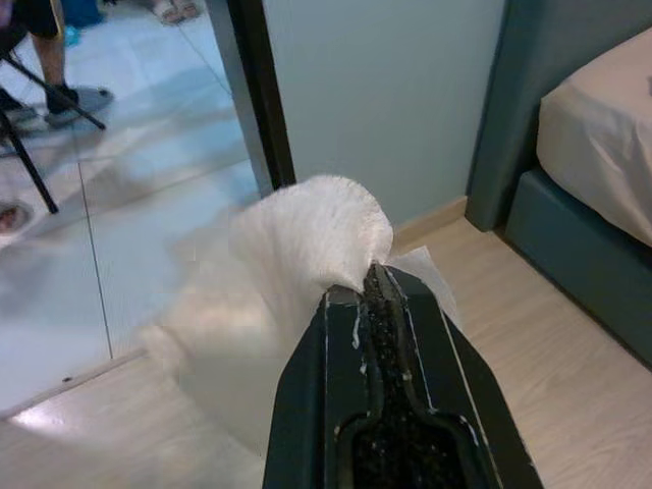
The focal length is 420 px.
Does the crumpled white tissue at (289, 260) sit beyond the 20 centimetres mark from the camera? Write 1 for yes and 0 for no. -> 0
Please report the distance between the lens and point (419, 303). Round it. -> approximately 8 centimetres
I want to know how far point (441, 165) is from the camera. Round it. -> approximately 87 centimetres
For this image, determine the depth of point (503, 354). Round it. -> approximately 82 centimetres
